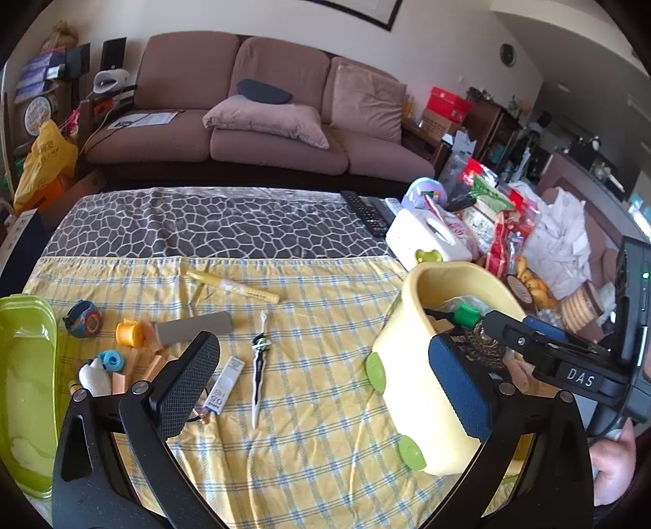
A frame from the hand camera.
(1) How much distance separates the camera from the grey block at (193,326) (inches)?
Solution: Approx. 10.8 inches
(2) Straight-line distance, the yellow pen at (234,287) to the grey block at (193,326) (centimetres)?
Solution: Approx. 9.1 centimetres
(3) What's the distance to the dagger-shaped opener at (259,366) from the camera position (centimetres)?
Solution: Approx. 28.3 centimetres
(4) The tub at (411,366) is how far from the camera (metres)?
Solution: Approx. 0.227 metres
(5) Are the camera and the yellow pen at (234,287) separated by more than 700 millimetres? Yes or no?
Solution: No
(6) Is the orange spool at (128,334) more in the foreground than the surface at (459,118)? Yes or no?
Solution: Yes
